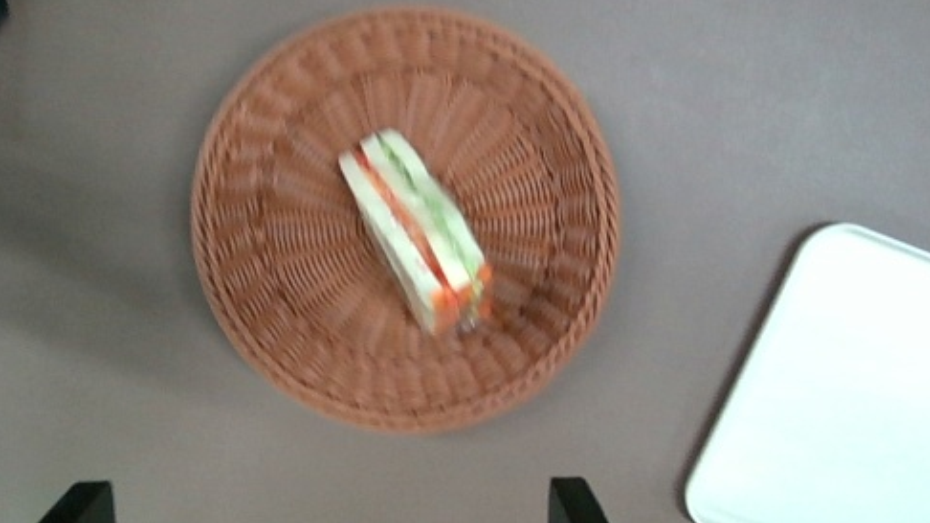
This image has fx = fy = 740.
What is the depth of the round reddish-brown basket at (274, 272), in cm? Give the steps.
Real size ≈ 29.2 cm
Edges: (192, 220), (619, 220)
Size in the image = 619 - 192 = 427 px
Depth = focal length × real size / size in the image = 740 × 29.2 / 427 = 50.6 cm
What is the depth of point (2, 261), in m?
0.581
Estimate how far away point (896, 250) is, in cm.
55.3
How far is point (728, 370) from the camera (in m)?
0.577
